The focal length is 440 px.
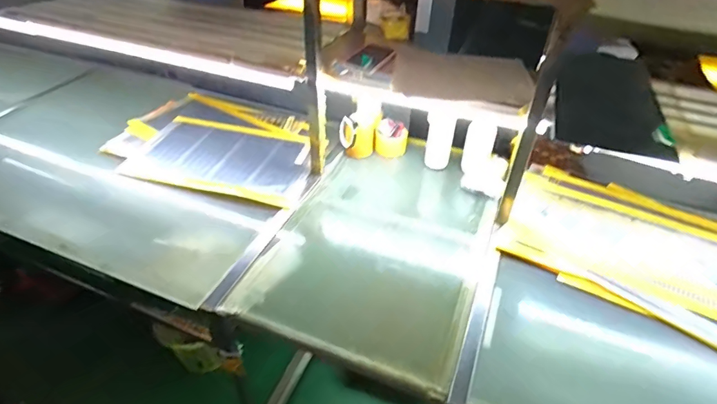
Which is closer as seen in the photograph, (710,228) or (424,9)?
(710,228)

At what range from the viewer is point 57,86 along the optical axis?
137.6 centimetres

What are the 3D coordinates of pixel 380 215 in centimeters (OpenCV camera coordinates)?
(5.9, 3.5, 115.0)

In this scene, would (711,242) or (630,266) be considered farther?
(711,242)

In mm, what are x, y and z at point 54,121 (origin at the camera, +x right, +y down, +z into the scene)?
(-992, -264, 1423)

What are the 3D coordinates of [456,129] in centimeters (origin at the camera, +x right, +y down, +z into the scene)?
(27.5, -20.3, 122.1)

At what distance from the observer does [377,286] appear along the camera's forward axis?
1055mm

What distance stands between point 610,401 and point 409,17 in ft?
5.379

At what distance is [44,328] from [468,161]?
1.621 metres

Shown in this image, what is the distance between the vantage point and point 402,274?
106.1 cm

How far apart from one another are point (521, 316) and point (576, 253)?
0.185m

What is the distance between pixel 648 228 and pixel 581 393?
1.443 ft

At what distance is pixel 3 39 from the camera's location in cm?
136.3

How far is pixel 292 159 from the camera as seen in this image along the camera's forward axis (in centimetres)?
120.3

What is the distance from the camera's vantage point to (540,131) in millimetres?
922

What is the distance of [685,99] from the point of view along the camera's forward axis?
0.969 m

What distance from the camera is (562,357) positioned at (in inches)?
37.08

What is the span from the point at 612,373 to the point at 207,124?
121.0 cm

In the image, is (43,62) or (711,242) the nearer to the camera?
(711,242)

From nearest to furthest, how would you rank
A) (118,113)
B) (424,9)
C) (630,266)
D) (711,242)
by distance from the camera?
(630,266) < (711,242) < (118,113) < (424,9)

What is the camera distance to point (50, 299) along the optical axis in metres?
1.593

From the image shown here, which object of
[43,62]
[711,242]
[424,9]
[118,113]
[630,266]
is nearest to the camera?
[630,266]

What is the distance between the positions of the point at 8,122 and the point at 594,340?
1719 mm
